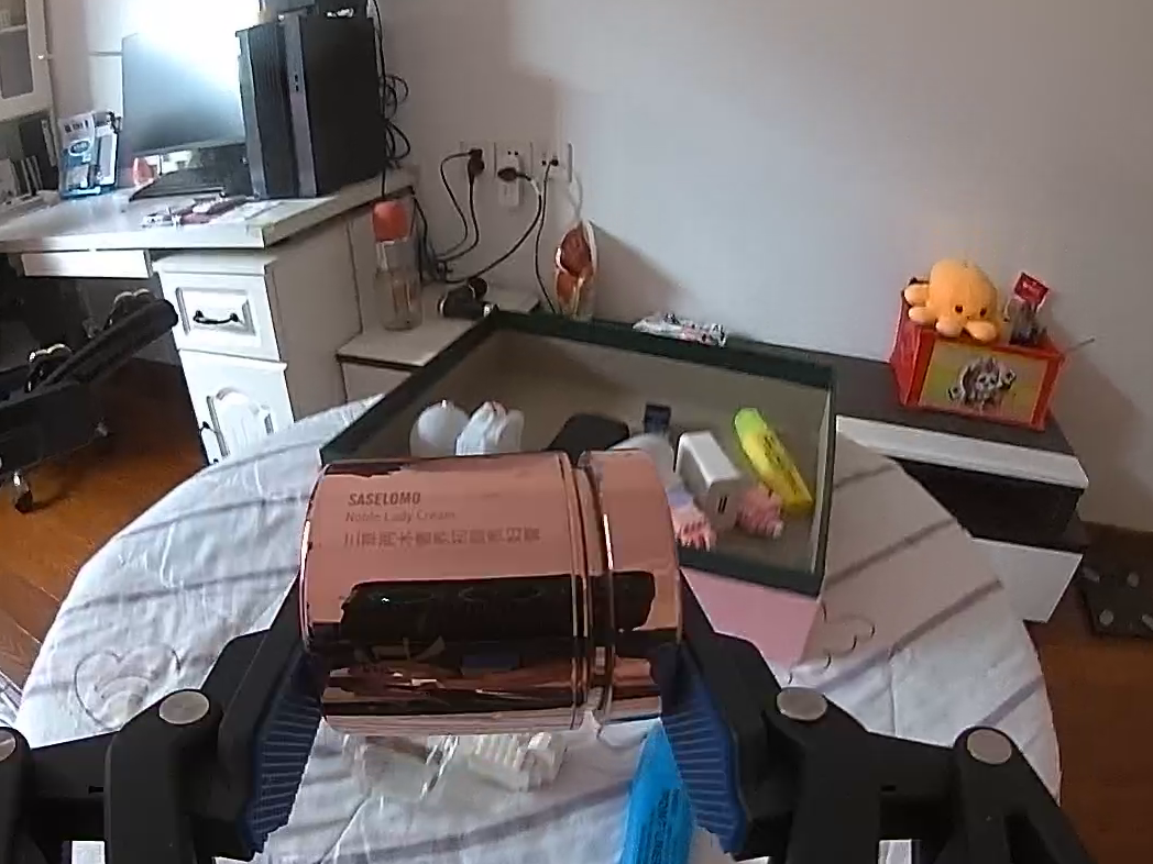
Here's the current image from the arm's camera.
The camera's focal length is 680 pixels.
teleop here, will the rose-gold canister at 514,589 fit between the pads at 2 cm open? no
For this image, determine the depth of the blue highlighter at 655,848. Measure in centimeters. 21.0 cm
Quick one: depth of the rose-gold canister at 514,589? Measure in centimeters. 8.9 cm
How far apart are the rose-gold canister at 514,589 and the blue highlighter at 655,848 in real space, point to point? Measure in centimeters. 19.6 cm
